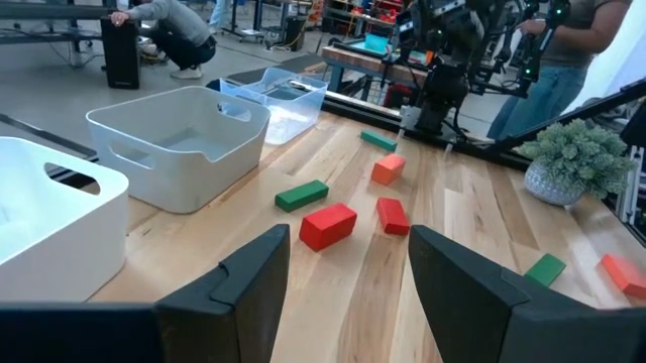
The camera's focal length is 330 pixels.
relative to the red block at <328, 225>, is the white bin at <174, 170> left or right in the picture?

left

In the camera view, which way is the green block at <297, 197> from the white bin at <174, 170>: left or right?

right

Would the red block at <328, 225> be narrow enough for fingers opened to 0.02 m?

no

Assuming the white bin at <174, 170> stays put, should the red block at <328, 225> be carried down or up in the picture to reach it?

up

